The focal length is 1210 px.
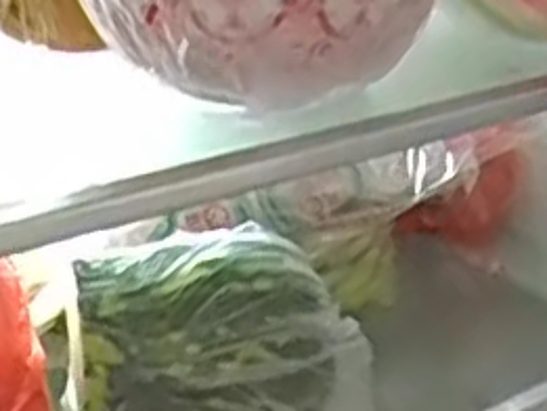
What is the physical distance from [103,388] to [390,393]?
0.284 meters

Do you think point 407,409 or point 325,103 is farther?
point 407,409

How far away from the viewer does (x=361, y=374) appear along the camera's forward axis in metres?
0.524

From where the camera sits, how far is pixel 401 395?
0.719 meters

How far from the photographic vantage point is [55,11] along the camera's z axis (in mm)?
501

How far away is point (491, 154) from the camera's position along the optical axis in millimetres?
676

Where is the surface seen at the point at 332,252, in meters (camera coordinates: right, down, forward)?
(0.030, 0.024, 0.617)

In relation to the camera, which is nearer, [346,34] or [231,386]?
[346,34]

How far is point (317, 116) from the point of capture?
44.0 cm

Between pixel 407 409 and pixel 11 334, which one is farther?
pixel 407 409

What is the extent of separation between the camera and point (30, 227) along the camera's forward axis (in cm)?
35.6

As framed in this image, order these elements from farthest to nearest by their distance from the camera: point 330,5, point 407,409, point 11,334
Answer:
1. point 407,409
2. point 11,334
3. point 330,5

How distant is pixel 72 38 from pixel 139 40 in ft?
0.294

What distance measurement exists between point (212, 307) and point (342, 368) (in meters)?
0.070

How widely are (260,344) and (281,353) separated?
1.1cm

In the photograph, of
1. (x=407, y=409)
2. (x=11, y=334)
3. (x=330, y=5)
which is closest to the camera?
(x=330, y=5)

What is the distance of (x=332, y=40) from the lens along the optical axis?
1.366ft

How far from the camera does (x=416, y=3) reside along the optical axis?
0.427 metres

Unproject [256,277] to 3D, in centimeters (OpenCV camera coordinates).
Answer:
(-0.7, 3.0, 50.3)

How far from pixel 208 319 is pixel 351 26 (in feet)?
0.453

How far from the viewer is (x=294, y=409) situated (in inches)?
19.29

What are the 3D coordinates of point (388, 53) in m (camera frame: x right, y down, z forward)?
(0.041, -0.055, 0.434)

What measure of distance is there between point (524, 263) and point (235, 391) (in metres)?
0.304
